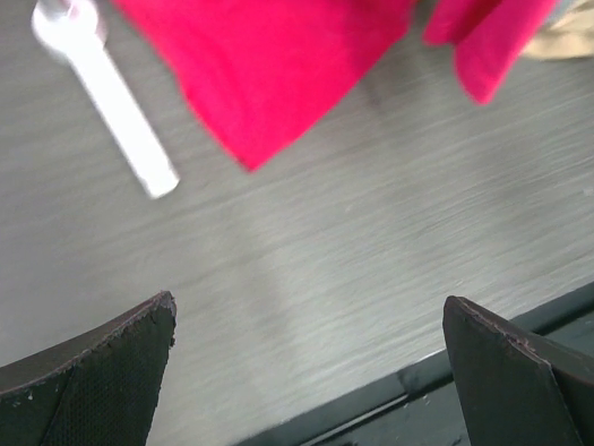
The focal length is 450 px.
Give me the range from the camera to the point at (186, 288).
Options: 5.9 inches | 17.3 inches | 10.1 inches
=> 17.3 inches
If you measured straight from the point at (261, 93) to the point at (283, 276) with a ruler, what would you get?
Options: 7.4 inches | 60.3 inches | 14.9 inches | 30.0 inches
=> 7.4 inches
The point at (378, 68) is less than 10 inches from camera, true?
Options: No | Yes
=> No
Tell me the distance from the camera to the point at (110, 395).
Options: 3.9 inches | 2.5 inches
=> 3.9 inches
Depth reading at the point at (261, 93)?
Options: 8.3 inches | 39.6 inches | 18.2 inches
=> 18.2 inches
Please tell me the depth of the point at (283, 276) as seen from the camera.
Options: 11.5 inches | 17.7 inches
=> 17.7 inches
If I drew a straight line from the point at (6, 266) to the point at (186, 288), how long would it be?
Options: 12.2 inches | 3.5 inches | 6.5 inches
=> 6.5 inches
